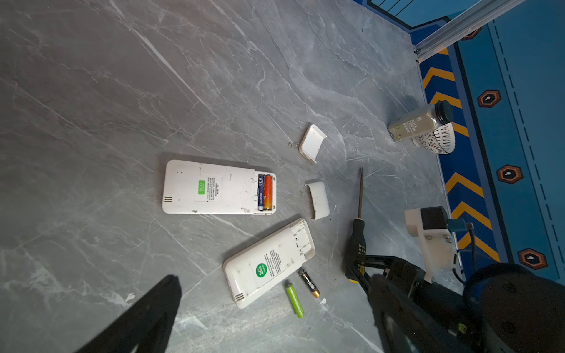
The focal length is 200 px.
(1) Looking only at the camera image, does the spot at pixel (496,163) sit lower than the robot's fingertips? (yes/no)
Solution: no
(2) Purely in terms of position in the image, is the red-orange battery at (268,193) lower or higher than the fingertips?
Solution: higher
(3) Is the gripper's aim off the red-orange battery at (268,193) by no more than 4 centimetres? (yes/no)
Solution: no
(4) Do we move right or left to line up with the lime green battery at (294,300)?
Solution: right
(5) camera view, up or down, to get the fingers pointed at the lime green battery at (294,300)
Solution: down
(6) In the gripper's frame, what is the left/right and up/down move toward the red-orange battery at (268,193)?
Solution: left: 0.7 centimetres, then down: 5.6 centimetres
